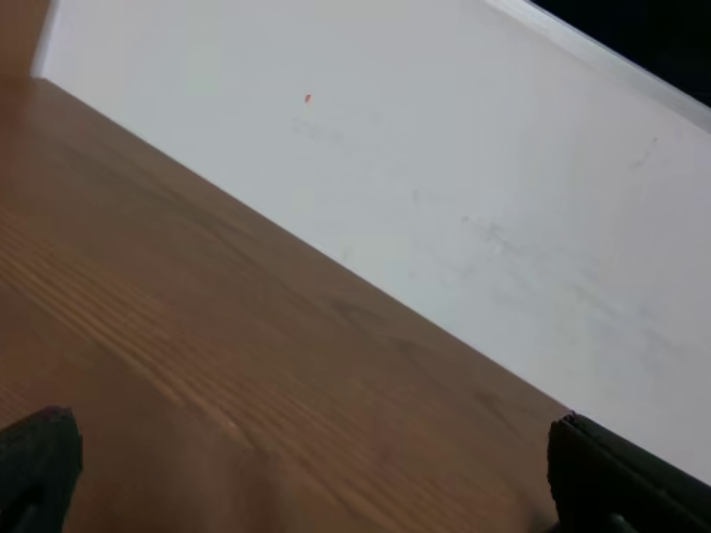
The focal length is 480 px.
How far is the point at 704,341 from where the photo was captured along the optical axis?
24.07 inches

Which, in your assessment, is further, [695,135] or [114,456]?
[695,135]

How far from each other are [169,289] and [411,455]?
0.263 metres

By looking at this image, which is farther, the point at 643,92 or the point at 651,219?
the point at 651,219

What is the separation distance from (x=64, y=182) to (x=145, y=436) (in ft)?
1.022

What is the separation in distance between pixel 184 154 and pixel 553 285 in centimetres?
51.8

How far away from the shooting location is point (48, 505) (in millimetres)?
81

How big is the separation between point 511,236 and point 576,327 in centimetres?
14.9

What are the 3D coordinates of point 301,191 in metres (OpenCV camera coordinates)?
(-0.073, -0.100, 0.641)

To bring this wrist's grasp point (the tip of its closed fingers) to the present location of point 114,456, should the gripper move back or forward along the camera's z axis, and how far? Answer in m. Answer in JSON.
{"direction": "forward", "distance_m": 0.185}

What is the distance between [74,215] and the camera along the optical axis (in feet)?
1.453

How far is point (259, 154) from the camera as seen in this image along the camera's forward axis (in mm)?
634

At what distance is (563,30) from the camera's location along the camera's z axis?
52.6cm

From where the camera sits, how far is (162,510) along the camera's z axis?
271mm

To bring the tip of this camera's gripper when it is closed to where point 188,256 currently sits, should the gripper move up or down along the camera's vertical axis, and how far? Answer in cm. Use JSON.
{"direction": "up", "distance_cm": 4.4}

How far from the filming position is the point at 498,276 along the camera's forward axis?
0.630 m

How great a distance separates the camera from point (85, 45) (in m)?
0.624

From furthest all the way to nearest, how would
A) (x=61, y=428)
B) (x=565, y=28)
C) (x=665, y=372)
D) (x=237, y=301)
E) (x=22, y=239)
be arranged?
(x=665, y=372), (x=565, y=28), (x=237, y=301), (x=22, y=239), (x=61, y=428)

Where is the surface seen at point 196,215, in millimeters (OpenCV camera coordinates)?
(-192, -61, 565)

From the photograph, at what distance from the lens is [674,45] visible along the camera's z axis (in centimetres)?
54.5

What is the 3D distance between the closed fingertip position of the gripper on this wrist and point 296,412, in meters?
0.314

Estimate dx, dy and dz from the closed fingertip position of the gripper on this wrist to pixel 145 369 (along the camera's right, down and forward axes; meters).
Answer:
(-0.147, 0.043, 0.250)

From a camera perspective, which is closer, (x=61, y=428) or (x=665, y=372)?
(x=61, y=428)

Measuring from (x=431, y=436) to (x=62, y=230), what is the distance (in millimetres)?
393

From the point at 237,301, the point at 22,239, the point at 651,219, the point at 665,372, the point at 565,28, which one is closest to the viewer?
the point at 22,239

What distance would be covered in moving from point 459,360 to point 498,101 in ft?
1.027

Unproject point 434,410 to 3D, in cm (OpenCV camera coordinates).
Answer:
(8.0, 14.8, 50.1)
